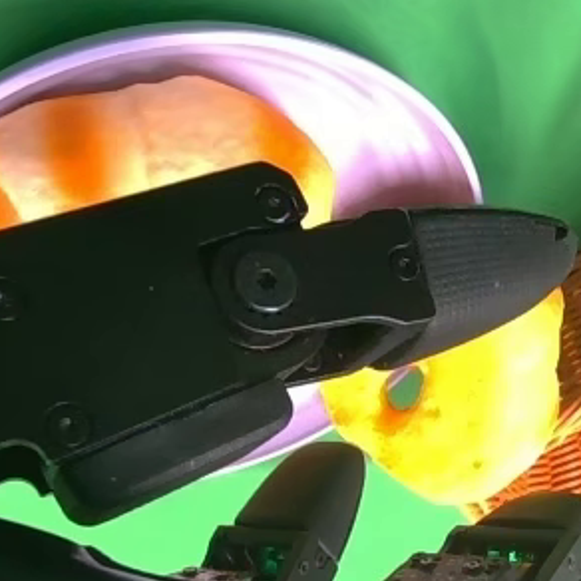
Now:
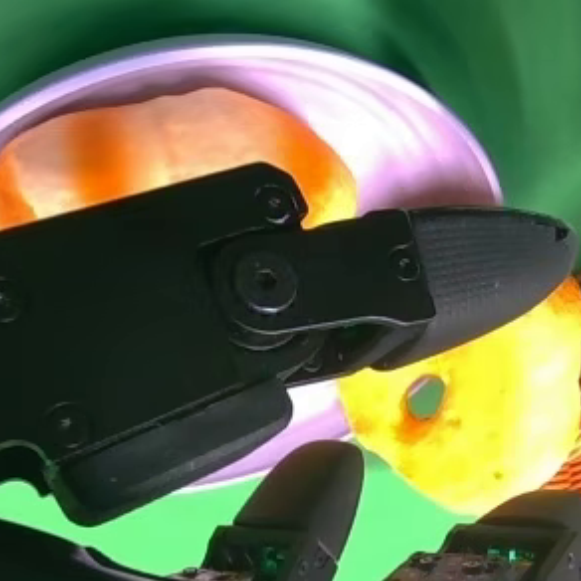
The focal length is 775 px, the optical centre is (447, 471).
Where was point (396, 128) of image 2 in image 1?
[375, 118]
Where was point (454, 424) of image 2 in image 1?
[433, 415]
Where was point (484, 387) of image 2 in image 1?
[463, 377]
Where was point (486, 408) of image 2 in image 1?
[465, 398]
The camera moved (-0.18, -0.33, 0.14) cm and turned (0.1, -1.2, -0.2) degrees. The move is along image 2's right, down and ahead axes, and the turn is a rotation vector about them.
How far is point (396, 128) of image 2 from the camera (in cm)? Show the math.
Same point in image 1: (375, 118)
Lens distortion: small
With the camera's turn undone = (375, 118) rotated by (-0.1, 1.2, 0.2) degrees = (393, 120)
Shift in y = 120 - 128 = -8 px, too small to triangulate
Depth ≈ 25.0 cm
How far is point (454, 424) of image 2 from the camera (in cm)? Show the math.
Same point in image 1: (433, 415)
Lens distortion: small
With the camera's turn undone = (433, 415) rotated by (-0.1, 1.2, 0.2) degrees = (449, 416)
Shift in y = 416 - 424 = -8 px, too small to triangulate
Depth ≈ 29.2 cm
